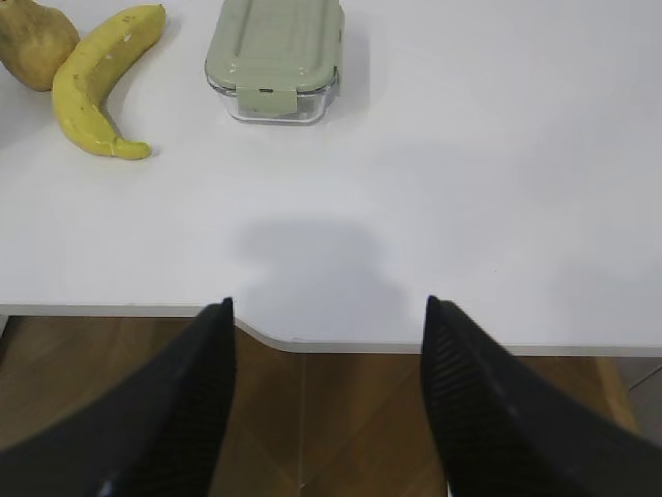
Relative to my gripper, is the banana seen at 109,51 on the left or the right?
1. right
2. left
2
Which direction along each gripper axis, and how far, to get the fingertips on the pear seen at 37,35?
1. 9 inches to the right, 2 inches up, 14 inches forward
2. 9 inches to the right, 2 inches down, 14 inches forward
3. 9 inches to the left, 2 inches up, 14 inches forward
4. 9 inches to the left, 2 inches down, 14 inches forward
3
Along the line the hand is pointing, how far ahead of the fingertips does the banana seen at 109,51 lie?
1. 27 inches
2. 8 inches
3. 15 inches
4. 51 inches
3
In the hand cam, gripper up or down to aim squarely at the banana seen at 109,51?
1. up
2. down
1
